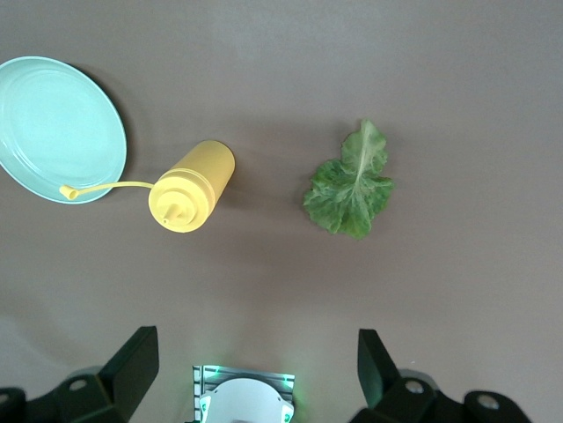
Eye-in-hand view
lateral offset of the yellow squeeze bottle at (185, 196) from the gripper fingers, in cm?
Left: 8.2 cm

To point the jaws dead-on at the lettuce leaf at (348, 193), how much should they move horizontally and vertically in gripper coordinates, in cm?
Right: 10.6 cm, up: 5.0 cm

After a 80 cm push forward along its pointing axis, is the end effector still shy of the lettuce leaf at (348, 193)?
No

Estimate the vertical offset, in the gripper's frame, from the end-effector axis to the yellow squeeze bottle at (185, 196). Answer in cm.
Up: 5.7 cm

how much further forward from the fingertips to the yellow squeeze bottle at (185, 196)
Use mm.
172 mm

